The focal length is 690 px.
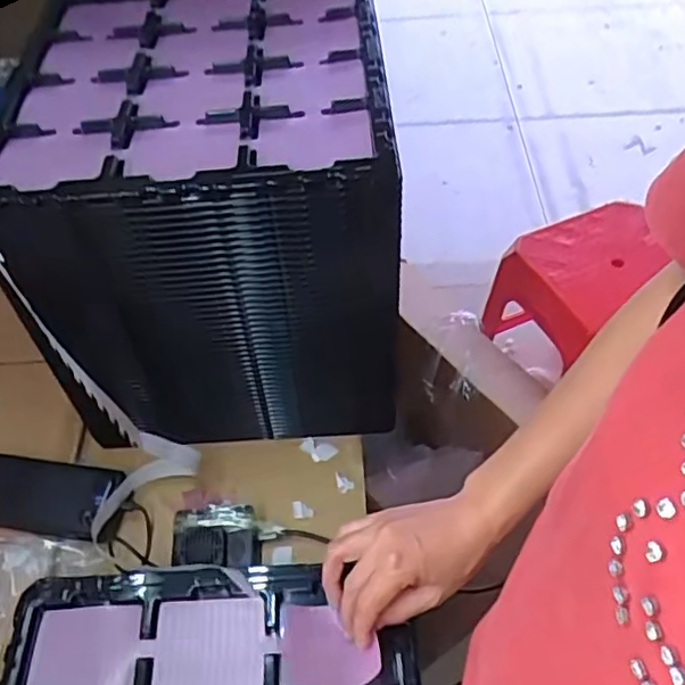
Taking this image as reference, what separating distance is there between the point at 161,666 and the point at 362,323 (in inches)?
13.74

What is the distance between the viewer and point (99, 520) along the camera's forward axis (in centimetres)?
67.3

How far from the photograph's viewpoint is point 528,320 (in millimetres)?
1612

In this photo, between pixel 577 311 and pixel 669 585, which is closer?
pixel 669 585

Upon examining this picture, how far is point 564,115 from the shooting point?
7.415 ft

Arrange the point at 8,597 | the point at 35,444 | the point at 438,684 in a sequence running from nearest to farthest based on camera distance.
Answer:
1. the point at 8,597
2. the point at 35,444
3. the point at 438,684

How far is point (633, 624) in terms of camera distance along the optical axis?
0.825 feet

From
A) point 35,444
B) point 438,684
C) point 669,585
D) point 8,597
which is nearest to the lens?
point 669,585

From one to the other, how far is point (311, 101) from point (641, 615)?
0.499 metres

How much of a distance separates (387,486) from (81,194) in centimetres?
76.5

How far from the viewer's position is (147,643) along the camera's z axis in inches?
21.99

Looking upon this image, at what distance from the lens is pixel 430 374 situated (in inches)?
44.58

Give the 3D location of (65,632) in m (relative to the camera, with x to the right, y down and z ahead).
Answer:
(-0.233, 0.243, 0.570)

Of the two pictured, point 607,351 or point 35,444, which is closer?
point 607,351

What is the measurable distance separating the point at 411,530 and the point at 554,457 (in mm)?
119

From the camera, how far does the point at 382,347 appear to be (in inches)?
27.79

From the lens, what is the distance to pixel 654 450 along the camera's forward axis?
25.8 cm

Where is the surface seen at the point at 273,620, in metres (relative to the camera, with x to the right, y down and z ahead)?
(-0.058, 0.234, 0.572)

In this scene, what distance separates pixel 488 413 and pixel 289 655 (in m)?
0.702

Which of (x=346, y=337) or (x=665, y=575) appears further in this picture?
(x=346, y=337)

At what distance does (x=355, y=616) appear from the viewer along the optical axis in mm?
536

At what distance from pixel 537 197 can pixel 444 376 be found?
4.846 feet

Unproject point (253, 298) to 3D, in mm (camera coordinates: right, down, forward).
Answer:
(-80, -39, 616)
